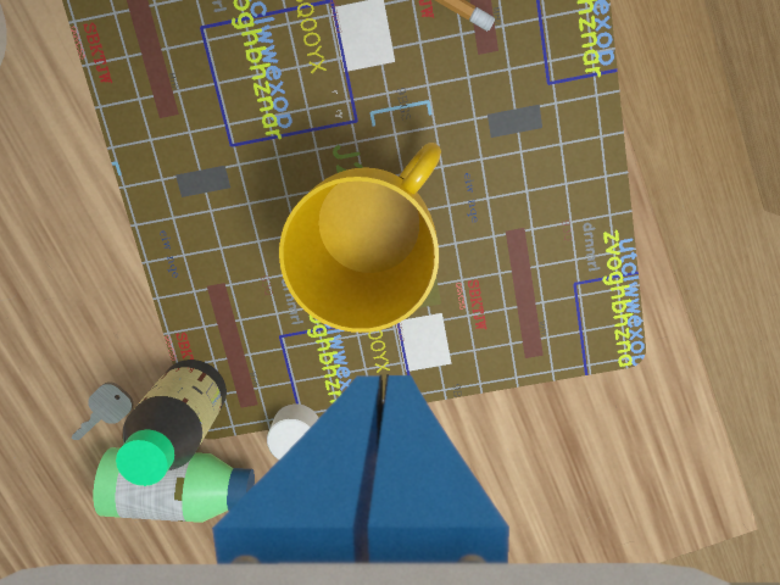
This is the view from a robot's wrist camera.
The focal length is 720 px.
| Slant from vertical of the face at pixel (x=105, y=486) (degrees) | 66 degrees |
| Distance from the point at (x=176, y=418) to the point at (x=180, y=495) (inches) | 3.2 inches |
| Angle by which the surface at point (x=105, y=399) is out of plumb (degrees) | 90 degrees |
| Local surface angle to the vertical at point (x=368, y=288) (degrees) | 8 degrees |
